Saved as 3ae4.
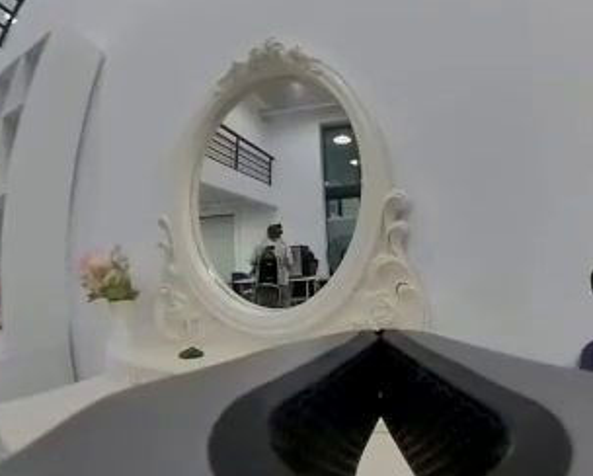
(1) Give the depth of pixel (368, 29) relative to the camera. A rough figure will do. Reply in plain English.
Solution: Depth: 0.64 metres.
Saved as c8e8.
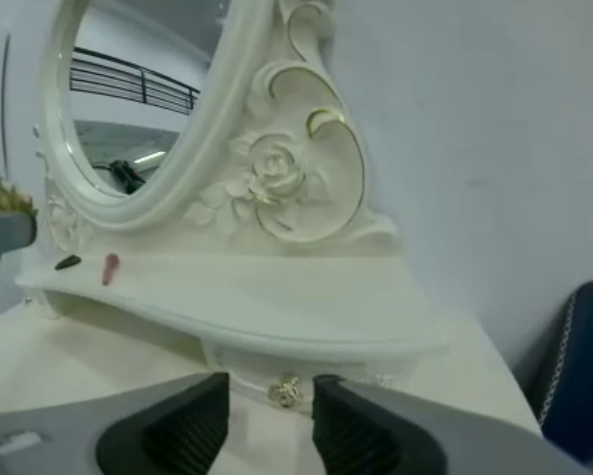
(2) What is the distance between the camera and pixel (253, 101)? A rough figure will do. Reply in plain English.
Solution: About 0.21 metres from the camera.
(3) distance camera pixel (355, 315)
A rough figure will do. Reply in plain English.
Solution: That's 0.14 metres.
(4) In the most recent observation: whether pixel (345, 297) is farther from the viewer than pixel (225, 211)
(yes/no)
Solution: No
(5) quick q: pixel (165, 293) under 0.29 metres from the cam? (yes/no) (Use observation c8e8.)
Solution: Yes
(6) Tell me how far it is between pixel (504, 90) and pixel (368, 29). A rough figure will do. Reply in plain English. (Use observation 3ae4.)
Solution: Around 0.39 metres, point to point.
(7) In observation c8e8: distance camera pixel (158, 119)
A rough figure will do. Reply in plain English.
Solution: Its depth is about 3.53 metres.
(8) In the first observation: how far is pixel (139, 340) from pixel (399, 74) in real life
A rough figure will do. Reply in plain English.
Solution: I get 0.94 metres.
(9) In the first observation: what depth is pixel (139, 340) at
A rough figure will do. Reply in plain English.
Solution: Maybe 0.77 metres.
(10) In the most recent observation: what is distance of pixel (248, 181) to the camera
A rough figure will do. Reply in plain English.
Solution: It's about 0.23 metres away.
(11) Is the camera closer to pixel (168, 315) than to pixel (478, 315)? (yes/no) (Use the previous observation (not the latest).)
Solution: No
